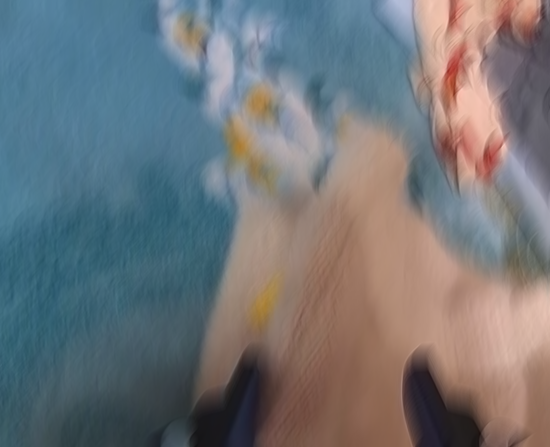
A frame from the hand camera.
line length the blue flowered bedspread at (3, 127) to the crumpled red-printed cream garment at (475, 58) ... 403 mm.
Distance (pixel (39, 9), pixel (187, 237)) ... 158 mm.
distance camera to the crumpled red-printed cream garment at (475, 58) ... 349 mm.
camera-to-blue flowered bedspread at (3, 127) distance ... 150 mm.
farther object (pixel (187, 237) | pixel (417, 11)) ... Pixel (417, 11).
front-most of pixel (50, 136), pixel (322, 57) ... Pixel (50, 136).
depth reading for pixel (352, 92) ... 297 mm.
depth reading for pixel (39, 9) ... 170 mm.
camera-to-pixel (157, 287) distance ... 174 mm.
